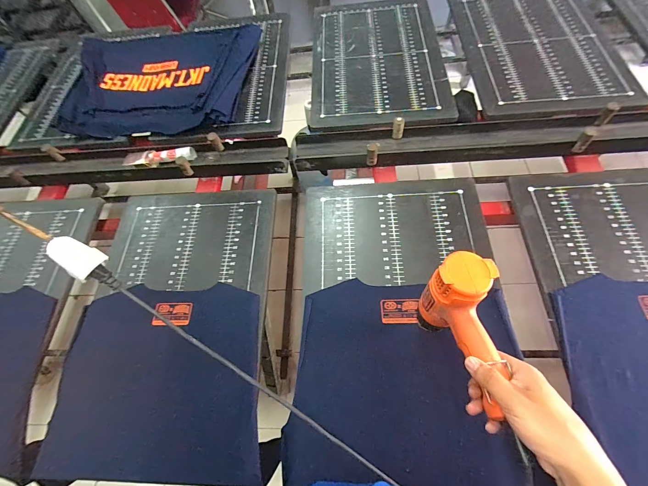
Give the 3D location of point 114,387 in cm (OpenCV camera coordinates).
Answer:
(-48.1, 33.3, 66.4)

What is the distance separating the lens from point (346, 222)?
0.673 meters

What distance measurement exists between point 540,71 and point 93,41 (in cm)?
151.2

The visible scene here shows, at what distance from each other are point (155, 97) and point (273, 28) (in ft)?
1.658

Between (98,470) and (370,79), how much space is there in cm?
118.0

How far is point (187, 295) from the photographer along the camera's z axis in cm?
64.7

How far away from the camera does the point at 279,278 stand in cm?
146.2

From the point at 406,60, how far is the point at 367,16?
0.997 ft

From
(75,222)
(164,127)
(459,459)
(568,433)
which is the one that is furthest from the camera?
(164,127)

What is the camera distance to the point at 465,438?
0.512 m

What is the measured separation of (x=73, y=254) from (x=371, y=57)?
95.4 centimetres

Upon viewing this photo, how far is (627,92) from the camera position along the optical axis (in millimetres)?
767

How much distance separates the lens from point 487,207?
72.7 centimetres

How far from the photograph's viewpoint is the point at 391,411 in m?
0.542

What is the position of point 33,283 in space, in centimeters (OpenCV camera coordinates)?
(-72.3, 10.0, 71.9)

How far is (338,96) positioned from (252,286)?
0.618 meters

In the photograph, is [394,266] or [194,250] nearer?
[394,266]

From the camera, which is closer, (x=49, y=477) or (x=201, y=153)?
(x=49, y=477)

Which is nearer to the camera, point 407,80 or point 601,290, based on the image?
point 601,290

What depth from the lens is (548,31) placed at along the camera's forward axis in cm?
91.2

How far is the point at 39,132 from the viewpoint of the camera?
3.105 ft

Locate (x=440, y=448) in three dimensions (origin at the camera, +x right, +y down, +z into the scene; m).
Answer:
(0.208, 0.368, 0.516)

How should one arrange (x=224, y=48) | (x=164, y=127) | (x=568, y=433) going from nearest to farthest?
(x=568, y=433)
(x=164, y=127)
(x=224, y=48)
